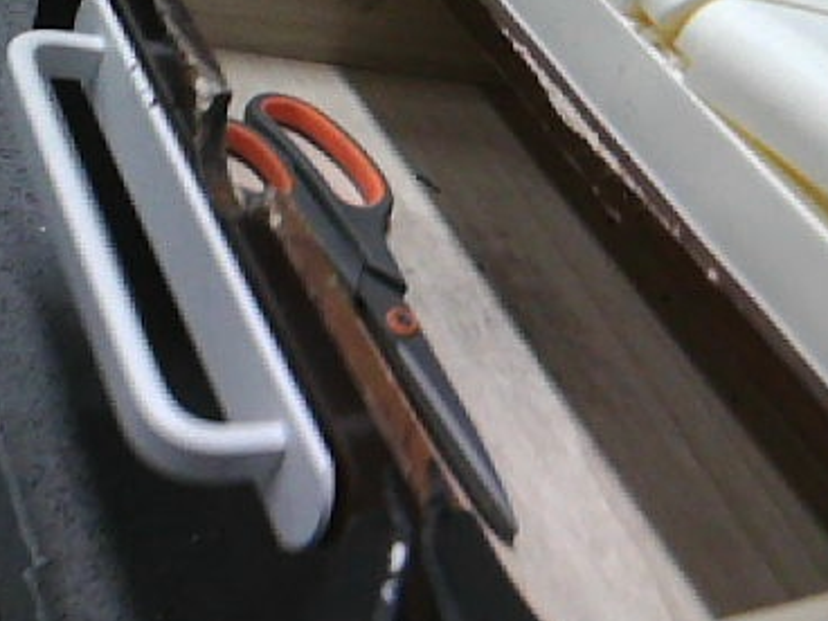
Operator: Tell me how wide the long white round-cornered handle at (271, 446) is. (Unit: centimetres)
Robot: 3.8
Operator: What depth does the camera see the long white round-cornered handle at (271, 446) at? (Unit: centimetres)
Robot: 24.4
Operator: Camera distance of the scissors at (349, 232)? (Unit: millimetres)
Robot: 354
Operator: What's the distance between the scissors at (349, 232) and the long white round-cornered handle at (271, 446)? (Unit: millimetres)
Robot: 122
